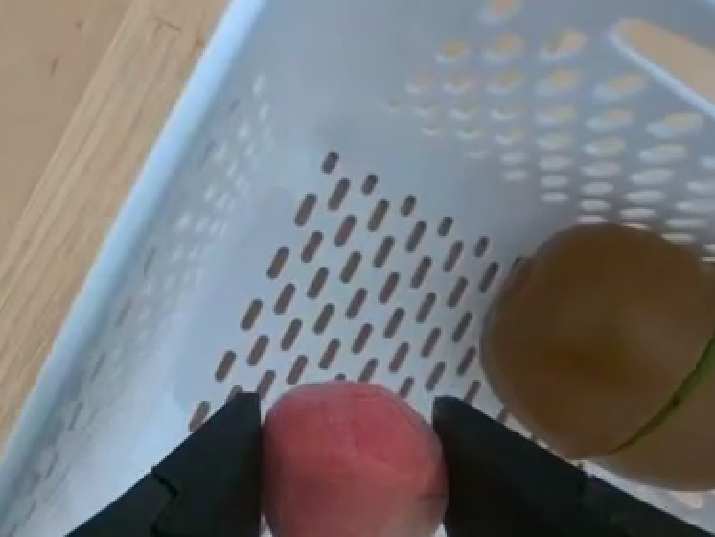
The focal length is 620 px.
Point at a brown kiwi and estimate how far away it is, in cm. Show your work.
Location: (645, 351)
Edge pixels: (599, 463), (700, 260)
Size in the image = √((700 - 599)² + (463 - 260)²) = 227 px
Actual size ≈ 4.6 cm
Depth = focal length · actual size / size in the image = 620 · 4.6 / 227 = 12.6 cm
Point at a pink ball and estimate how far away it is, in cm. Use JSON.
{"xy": [355, 472], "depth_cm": 9.0}
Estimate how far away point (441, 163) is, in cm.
15.1
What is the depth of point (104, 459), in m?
0.153
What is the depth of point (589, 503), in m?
0.067
